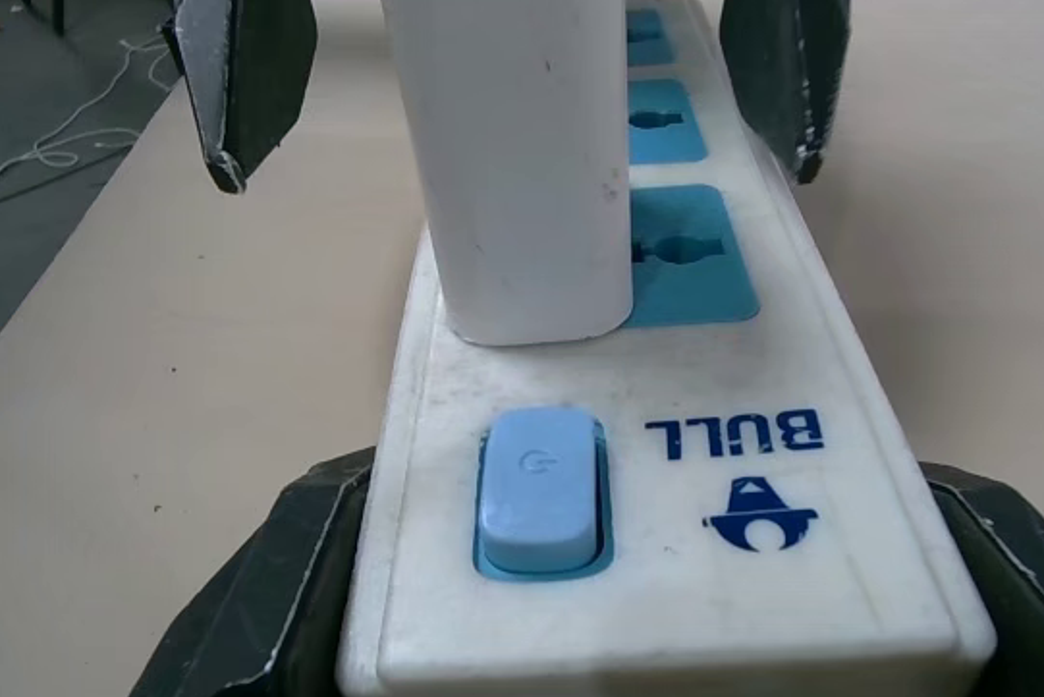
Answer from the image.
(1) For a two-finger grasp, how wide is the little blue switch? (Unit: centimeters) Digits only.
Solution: 1.0
